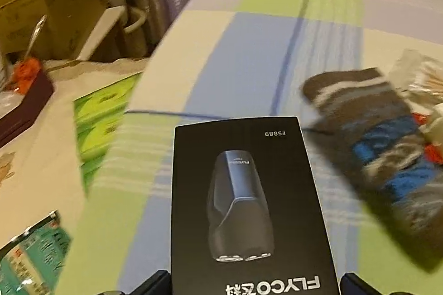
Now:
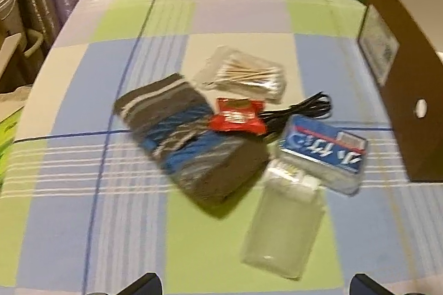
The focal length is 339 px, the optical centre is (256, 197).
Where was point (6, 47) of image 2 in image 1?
[106, 18]
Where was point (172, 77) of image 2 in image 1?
[369, 71]
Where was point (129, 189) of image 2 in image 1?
hidden
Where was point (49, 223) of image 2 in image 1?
hidden
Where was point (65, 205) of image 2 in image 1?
hidden
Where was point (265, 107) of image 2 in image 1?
out of view
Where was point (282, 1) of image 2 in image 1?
out of view
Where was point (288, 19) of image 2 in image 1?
out of view
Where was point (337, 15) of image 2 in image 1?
out of view
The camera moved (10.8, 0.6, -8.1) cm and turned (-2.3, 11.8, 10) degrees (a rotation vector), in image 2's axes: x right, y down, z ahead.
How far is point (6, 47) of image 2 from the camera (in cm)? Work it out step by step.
Same point in image 1: (106, 18)
Lens distortion: too large to triangulate
Depth ≈ 91.8 cm
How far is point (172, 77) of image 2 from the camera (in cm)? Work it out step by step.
Same point in image 1: (369, 71)
Lens distortion: too large to triangulate
Depth ≈ 33.3 cm
